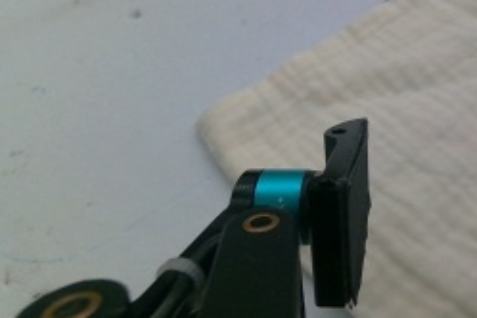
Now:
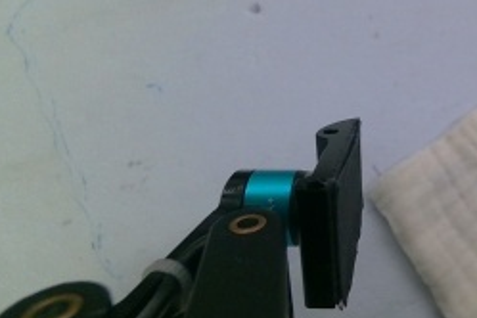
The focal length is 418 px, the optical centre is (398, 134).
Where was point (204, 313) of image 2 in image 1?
on the gripper
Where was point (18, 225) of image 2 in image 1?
out of view
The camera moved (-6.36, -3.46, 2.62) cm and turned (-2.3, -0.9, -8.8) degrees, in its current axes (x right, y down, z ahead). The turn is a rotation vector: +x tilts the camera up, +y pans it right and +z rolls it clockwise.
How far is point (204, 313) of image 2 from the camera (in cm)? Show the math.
Same point in image 1: it moves with the camera, so can't triangulate
Estimated depth ≈ 5.1 cm
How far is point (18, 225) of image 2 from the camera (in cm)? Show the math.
Same point in image 1: out of view, so can't triangulate
Estimated depth ≈ 13.3 cm
